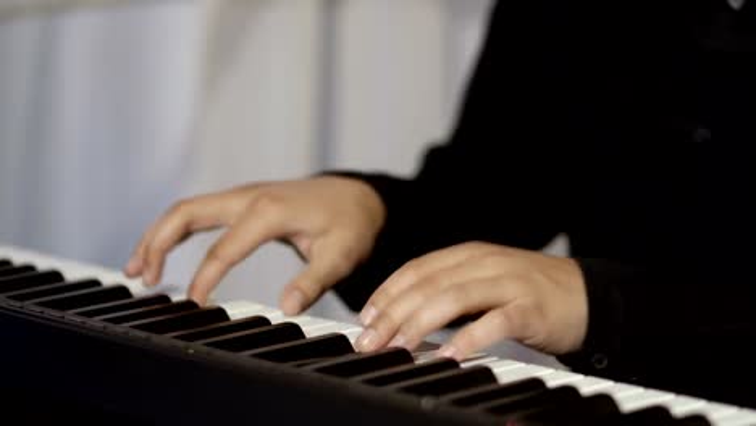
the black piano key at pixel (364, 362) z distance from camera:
1232 mm
